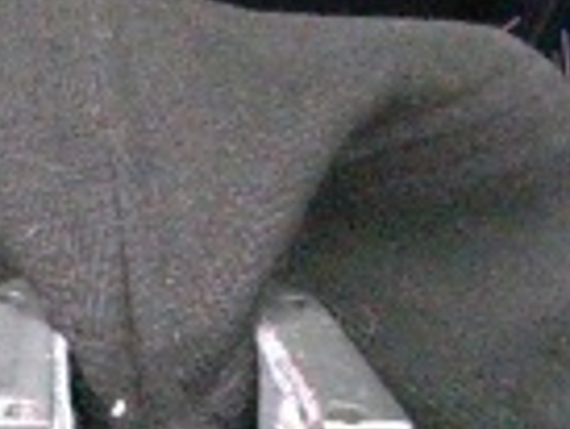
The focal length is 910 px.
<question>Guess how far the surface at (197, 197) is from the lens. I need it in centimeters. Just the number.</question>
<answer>9.6</answer>
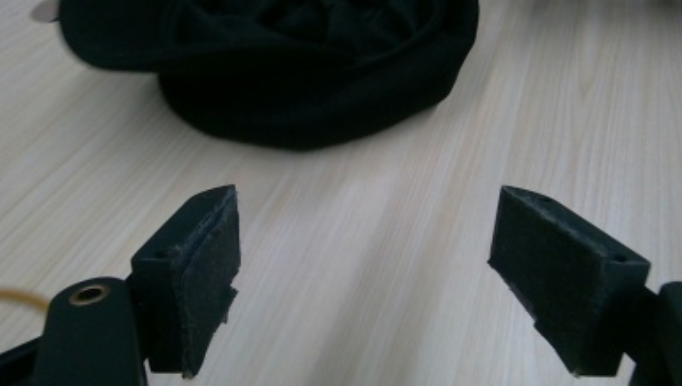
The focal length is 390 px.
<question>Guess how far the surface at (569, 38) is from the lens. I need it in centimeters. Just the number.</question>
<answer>30.8</answer>
